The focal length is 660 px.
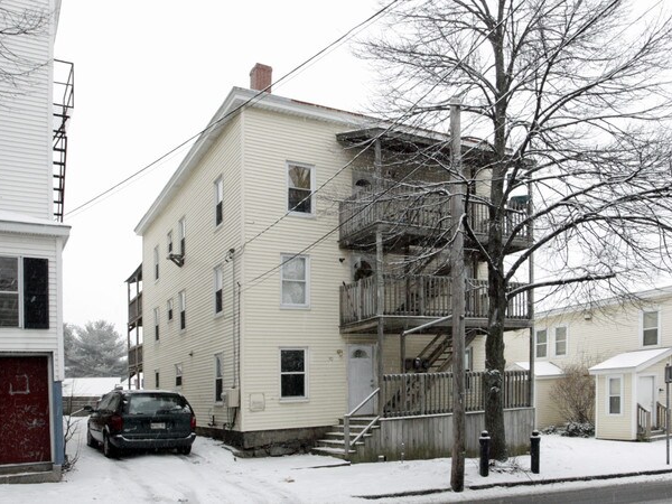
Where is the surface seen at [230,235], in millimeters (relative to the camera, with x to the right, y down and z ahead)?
(-3084, -474, 19360)

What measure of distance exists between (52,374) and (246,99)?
29.4 feet

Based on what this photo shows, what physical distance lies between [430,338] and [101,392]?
1180 inches

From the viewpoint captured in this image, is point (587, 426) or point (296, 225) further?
point (587, 426)

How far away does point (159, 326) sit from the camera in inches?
1122

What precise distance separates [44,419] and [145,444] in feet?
9.53

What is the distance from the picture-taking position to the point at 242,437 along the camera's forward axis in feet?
56.2

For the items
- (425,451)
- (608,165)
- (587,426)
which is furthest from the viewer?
(587,426)

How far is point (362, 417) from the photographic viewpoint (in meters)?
17.8

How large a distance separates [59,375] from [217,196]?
30.0ft

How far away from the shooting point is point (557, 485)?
1352 centimetres

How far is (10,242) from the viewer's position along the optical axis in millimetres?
12656

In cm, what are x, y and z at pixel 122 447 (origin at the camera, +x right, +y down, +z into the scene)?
(-482, 442, 1503)

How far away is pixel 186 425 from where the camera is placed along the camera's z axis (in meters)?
15.8

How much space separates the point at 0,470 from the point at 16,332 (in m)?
2.52

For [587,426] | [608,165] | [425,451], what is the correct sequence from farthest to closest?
[587,426]
[425,451]
[608,165]

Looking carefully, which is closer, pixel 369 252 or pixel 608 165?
pixel 608 165

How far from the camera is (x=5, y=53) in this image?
44.8 feet

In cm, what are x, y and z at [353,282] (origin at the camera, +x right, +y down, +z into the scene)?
(50, 89, 1925)

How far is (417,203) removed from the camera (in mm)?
15686

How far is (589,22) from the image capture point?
37.4ft

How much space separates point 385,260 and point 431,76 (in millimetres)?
6069

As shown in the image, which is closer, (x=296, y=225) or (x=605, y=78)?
(x=605, y=78)
